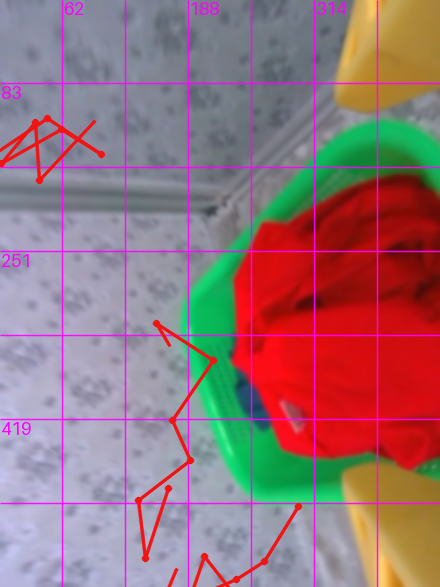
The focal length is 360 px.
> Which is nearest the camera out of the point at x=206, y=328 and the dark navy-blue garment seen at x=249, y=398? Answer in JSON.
{"estimate": "dark navy-blue garment seen at x=249, y=398"}
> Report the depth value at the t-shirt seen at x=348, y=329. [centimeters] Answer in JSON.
{"estimate_cm": 25.8}
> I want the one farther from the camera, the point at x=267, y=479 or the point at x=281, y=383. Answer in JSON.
{"estimate": "point at x=267, y=479"}
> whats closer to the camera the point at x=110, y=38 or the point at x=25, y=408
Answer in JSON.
{"estimate": "point at x=110, y=38"}
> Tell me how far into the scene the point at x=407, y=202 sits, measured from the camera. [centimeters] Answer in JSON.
{"estimate_cm": 26.8}
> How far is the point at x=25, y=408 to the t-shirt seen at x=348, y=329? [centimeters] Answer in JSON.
{"estimate_cm": 34.7}
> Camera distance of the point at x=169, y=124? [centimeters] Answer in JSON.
{"estimate_cm": 42.9}
